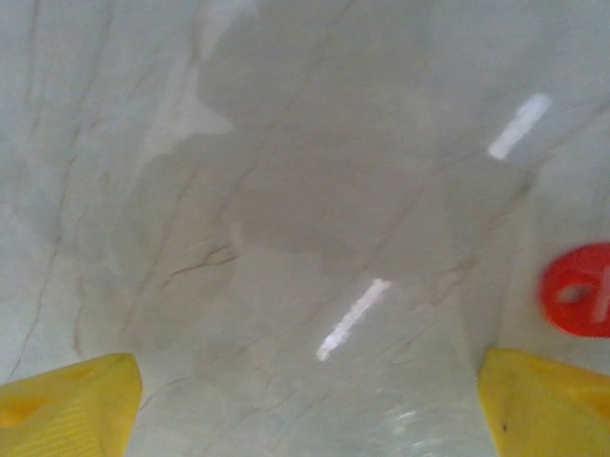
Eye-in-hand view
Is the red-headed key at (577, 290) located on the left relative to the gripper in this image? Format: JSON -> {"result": false}
